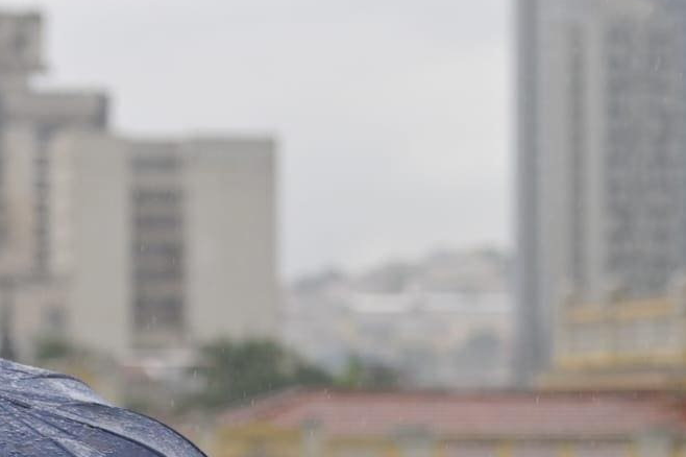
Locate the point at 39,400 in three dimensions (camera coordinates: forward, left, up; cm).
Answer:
(451, 54, -31)

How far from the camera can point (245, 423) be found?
30.3 metres

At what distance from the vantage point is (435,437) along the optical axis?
30.3 meters

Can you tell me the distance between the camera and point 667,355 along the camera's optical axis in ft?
125

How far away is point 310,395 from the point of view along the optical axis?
34435 millimetres

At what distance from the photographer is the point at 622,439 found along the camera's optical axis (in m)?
30.7

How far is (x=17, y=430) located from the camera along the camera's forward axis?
4.33 m

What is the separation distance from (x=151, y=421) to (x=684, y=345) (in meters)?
33.4

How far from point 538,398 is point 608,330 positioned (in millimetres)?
6882

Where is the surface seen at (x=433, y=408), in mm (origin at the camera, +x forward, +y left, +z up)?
(33146, -1178, -2348)

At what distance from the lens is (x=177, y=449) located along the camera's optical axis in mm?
4663

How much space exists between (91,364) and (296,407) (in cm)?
291

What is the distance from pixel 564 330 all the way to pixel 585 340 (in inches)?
42.2

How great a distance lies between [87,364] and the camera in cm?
3452

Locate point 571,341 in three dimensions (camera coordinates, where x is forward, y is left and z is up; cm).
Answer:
(4247, -382, -189)

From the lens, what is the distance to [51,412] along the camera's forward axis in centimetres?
447
